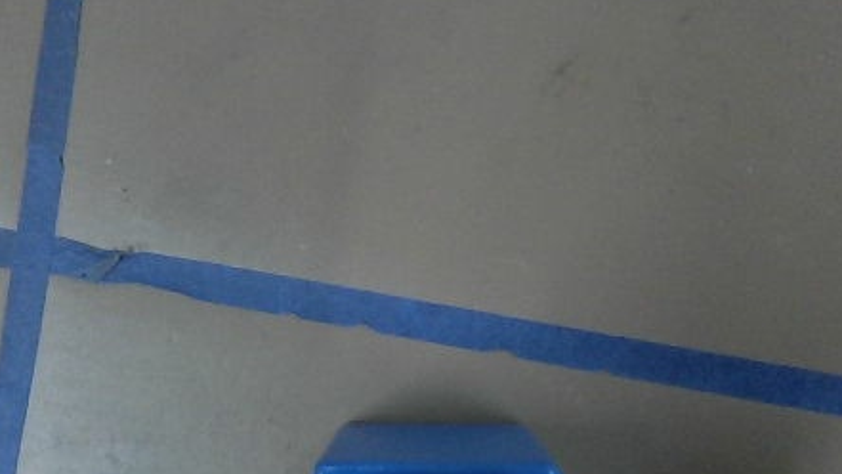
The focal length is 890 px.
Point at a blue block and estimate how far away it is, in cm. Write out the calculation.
Pixel: (378, 467)
Edges: (316, 468), (558, 470)
Size in the image = sqrt((558 - 316)^2 + (470 - 468)^2) = 242 px
Real size: about 4.8 cm
Depth = focal length * real size / size in the image = 890 * 4.8 / 242 = 17.7 cm
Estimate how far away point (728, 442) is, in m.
0.220
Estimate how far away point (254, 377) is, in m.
0.226
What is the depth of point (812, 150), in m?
0.214
